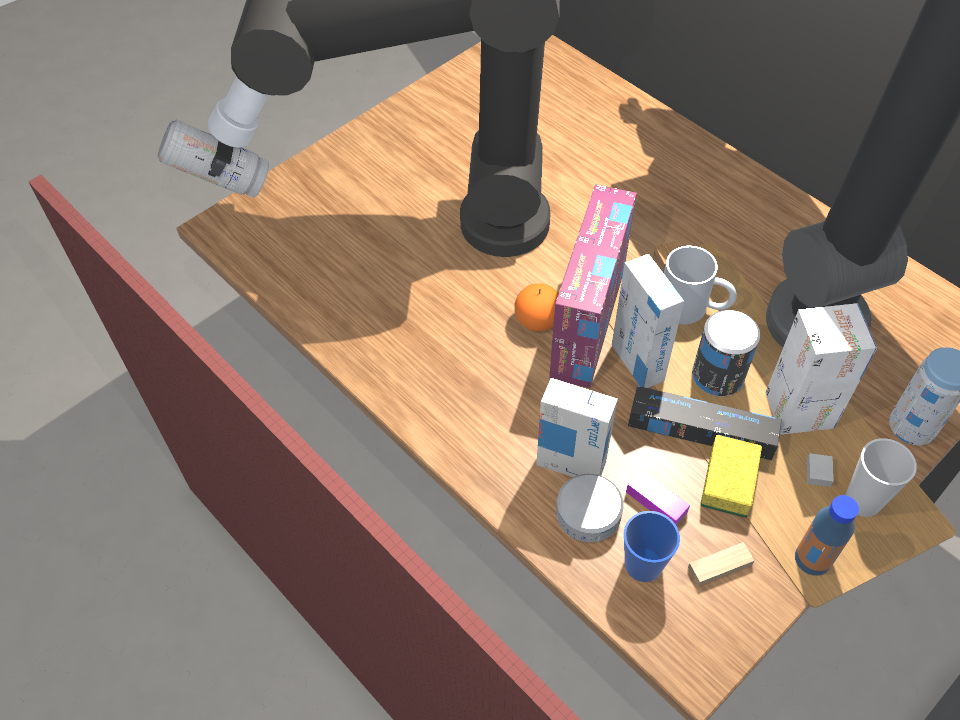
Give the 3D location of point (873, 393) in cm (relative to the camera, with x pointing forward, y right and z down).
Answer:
(141.0, 55.4, 4.7)

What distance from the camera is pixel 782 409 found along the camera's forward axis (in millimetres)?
1350

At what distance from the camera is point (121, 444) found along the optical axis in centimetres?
217.6

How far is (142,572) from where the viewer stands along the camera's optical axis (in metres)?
2.003

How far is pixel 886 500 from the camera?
125.0 centimetres

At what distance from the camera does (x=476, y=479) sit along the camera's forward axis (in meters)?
1.339

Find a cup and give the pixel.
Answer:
[884, 467]

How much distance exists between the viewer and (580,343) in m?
1.342

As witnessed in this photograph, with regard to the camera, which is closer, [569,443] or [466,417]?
[569,443]

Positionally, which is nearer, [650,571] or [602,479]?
[650,571]

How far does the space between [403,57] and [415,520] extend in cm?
149.0

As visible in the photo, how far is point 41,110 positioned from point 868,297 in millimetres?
2313

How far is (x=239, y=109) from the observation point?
4.689 ft

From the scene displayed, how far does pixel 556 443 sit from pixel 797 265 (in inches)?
16.37

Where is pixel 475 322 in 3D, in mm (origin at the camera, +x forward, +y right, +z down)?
(1492, -7, -56)

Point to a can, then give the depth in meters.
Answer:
(589,507), 1.274 meters

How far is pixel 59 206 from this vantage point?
134.9 centimetres

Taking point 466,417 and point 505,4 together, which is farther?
point 466,417

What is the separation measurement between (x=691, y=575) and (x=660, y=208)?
0.632 m
